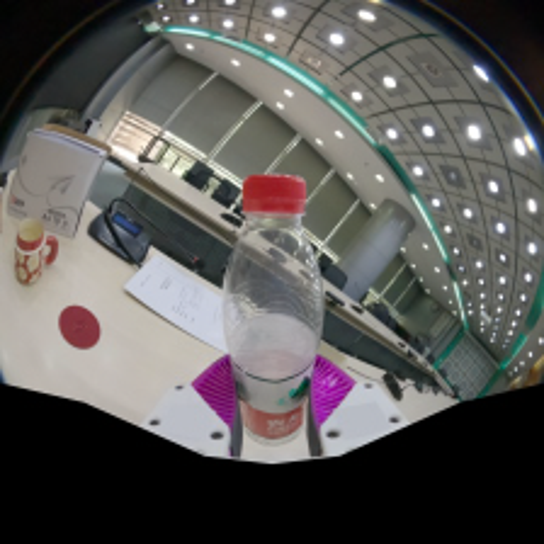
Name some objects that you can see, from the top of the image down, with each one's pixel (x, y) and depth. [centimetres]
1. black office chair: [197, 176]; 390.6 cm
2. black office chair: [227, 193]; 421.1 cm
3. black office chair: [324, 263]; 615.2 cm
4. black office chair: [331, 273]; 353.2 cm
5. white paper sheet: [171, 292]; 48.8 cm
6. black office chair: [380, 312]; 380.9 cm
7. black office chair: [416, 343]; 657.8 cm

